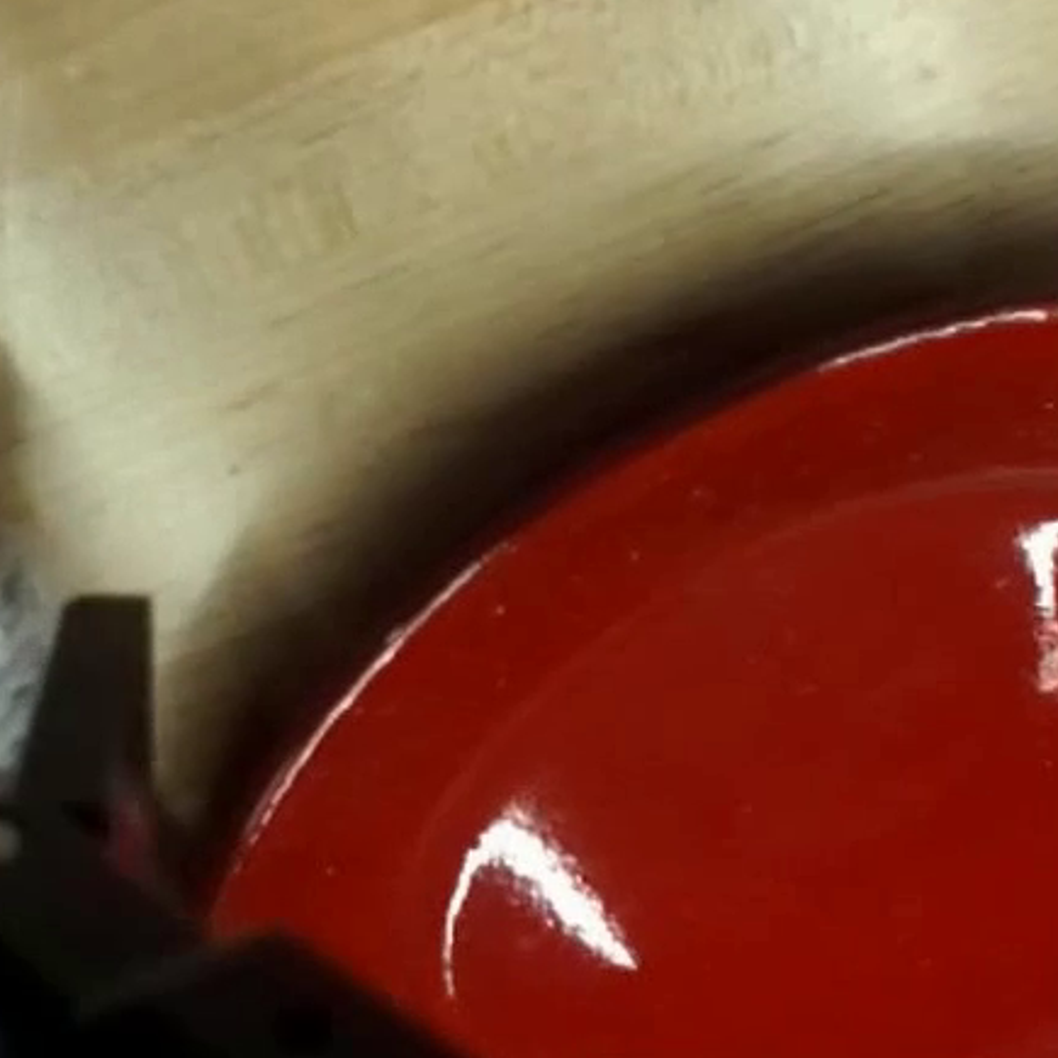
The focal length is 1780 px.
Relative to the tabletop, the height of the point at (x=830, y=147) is 0 mm.
